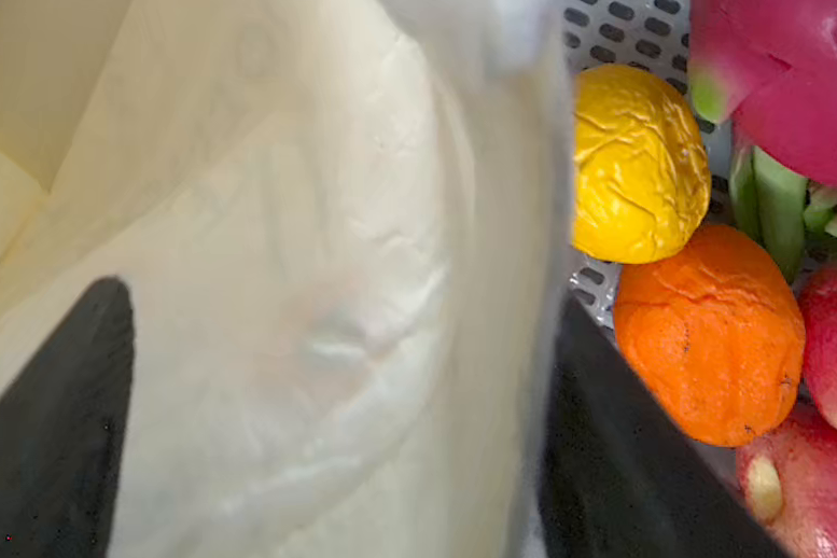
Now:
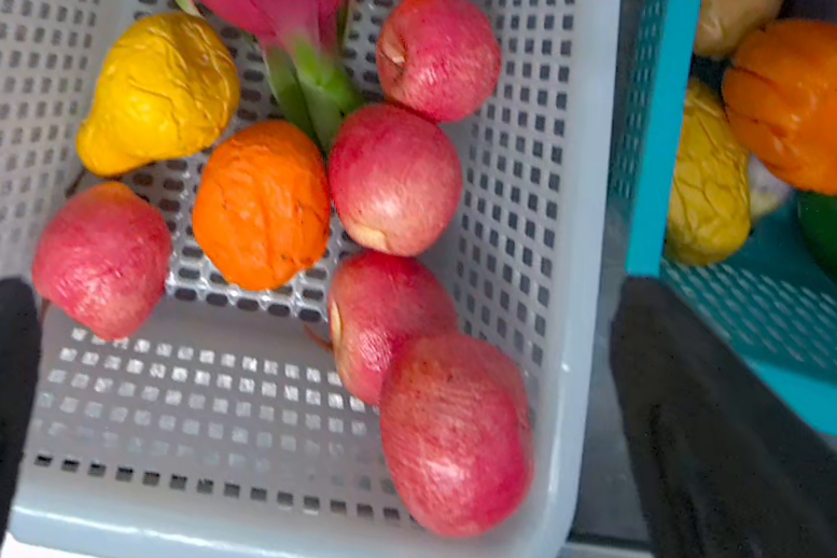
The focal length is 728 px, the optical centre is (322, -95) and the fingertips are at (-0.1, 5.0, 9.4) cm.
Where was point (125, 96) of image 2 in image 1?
[603, 200]
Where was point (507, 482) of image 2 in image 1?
out of view
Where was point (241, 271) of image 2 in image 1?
[684, 419]
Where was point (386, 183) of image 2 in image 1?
out of view
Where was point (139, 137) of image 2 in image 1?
[607, 244]
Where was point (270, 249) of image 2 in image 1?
[730, 410]
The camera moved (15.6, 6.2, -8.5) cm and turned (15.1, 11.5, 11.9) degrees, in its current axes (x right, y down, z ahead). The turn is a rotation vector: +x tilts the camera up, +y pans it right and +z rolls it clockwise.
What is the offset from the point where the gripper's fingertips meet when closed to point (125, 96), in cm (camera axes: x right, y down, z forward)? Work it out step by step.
Match in image 1: (603, 200)
Lens distortion: small
Without the rotation = (603, 200) rotated by (-15.1, -11.5, -11.9) degrees = (551, 366)
Parallax in x = 551 - 125 = 426 px
Pixels from centre = 551 - 322 = 229 px
Depth = (focal length * move right - pixels from centre * move ahead) / parallax = (728 * 15.6 - 229 * (-8.5)) / 426 = (11356.8 - (-1946.5)) / 426 = 13303.3 / 426 = 31.2 cm
Right of the camera ~ -8.5 cm
Down from the camera ~ 7.6 cm
Offset = (right, down, depth) - fingertips = (-8.5, 7.6, 31.2) - (-0.1, 5.0, 9.4) = (-8.4, 2.6, 21.8) cm
Is that point where the fingertips would close? no
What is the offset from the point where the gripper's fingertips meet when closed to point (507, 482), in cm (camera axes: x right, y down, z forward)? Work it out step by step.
Match in image 1: out of view, so can't triangulate
Depth by eye ~ 25.5 cm
Right of the camera ~ 6.5 cm
Down from the camera ~ 19.0 cm
Offset = (right, down, depth) - fingertips = (6.5, 19.0, 25.5) - (-0.1, 5.0, 9.4) = (6.6, 14.0, 16.1) cm
Is that point where the fingertips would close? no
